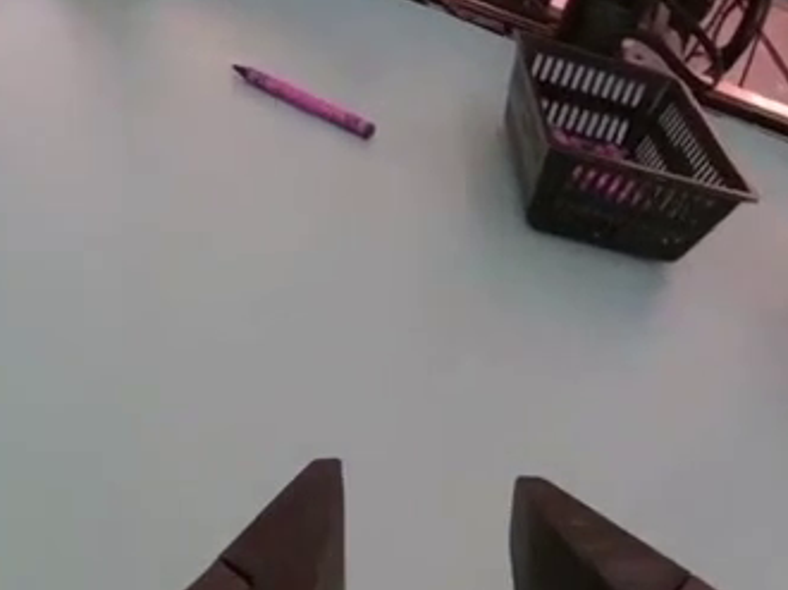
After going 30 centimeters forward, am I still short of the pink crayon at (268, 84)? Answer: Yes.
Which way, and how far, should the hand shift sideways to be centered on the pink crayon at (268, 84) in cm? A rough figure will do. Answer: Roughly 6 centimeters to the left.
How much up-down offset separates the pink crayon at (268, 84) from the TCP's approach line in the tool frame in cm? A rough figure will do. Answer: The pink crayon at (268, 84) is 6 centimeters up.
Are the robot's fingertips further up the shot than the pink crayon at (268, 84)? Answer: No.
